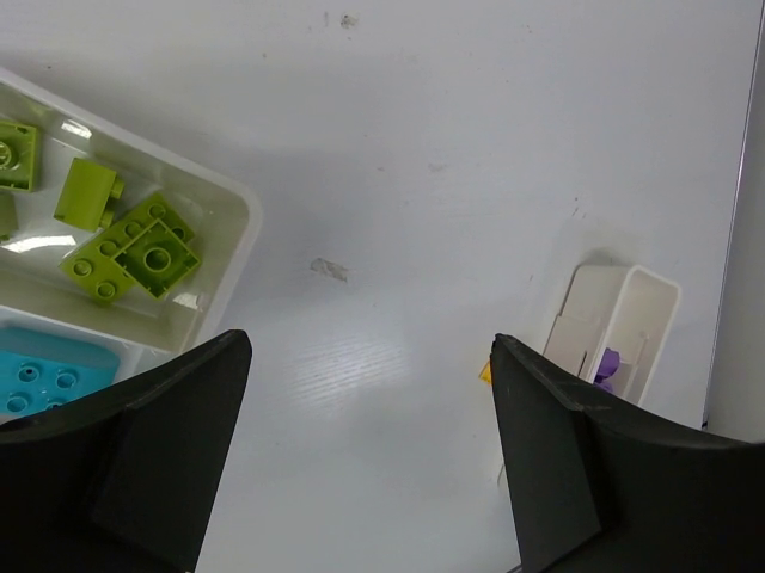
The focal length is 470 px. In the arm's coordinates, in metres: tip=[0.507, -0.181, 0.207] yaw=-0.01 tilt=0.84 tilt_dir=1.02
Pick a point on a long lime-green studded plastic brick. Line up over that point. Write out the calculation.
Long lime-green studded plastic brick: at (19, 142)
Going straight down, the gripper lands at: (234, 268)
Offset right in the image ≈ -0.104 m
Offset up in the image ≈ 0.071 m
Image right, in the arm's axes = (cos(yaw), sin(yaw)) = (cos(-0.01), sin(-0.01)) = (1.000, -0.010)
Image up, in the arm's axes = (-sin(yaw), cos(yaw)) = (0.010, 1.000)
Move = offset right × image right + offset up × image up = -0.104 × (1.000, -0.010) + 0.071 × (0.010, 1.000) = (-0.103, 0.072) m
Target = tip + move = (0.507, -0.181) + (-0.103, 0.072) = (0.404, -0.109) m
Length of the move = √((-0.103)² + 0.072²) = 0.126 m
Already lined up (within 0.02 m)? 0.126 ≥ 0.02, so no
